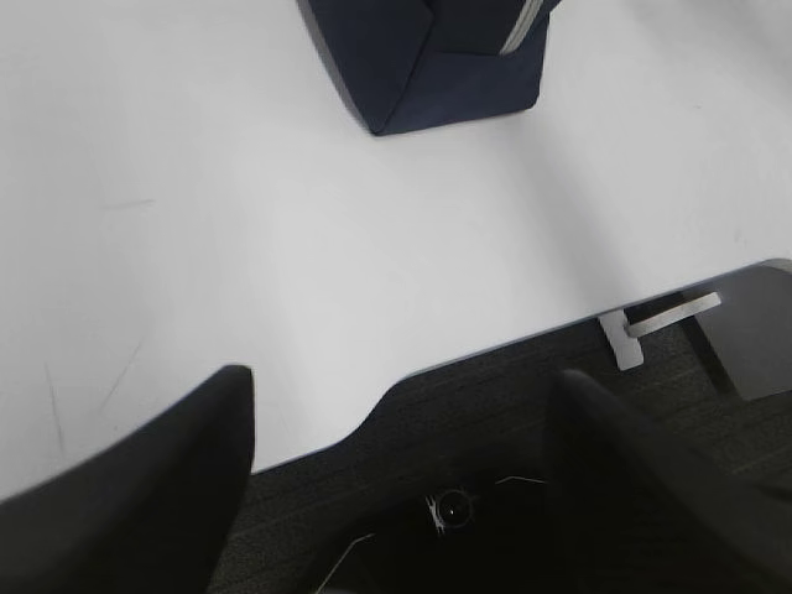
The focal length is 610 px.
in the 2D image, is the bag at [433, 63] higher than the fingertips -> yes
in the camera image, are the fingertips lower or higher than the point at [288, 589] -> higher
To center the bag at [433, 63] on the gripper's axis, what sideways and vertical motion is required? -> right by 2 cm, up by 6 cm
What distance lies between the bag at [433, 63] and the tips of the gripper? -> 30 cm
